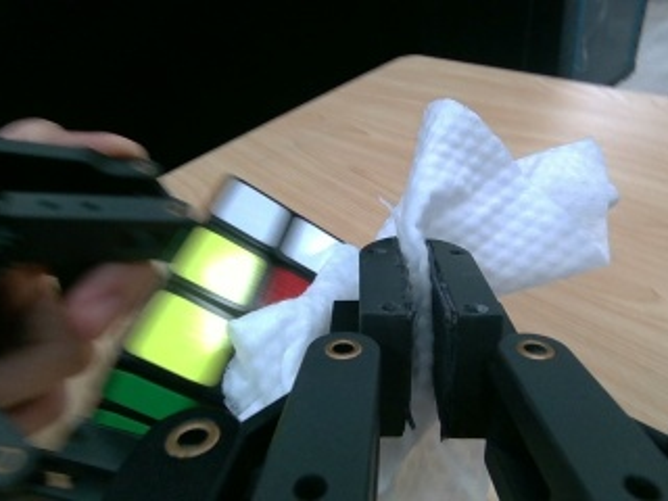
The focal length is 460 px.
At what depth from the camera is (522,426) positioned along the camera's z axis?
5.8 cm

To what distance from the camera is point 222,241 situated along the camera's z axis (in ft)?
0.495

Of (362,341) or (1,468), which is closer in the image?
(362,341)

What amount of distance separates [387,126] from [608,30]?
1461 millimetres

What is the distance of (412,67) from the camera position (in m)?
0.569

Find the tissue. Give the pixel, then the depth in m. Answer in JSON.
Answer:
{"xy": [497, 209], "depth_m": 0.119}

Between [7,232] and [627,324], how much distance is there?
10.36 inches

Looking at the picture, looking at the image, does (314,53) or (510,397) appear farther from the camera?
(314,53)

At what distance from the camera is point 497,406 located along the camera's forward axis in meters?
0.071

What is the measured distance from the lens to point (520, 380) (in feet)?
0.199

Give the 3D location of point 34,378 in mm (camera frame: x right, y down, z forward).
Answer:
(-99, 43, 159)

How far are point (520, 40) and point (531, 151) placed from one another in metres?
1.025

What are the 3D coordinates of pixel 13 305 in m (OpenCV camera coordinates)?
(-0.108, 0.019, 0.163)

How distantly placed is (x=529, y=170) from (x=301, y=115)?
423 mm

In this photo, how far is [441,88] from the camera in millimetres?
498

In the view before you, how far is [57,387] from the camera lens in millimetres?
179

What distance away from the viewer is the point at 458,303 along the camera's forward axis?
7.4 centimetres

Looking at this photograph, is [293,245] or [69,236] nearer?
[69,236]
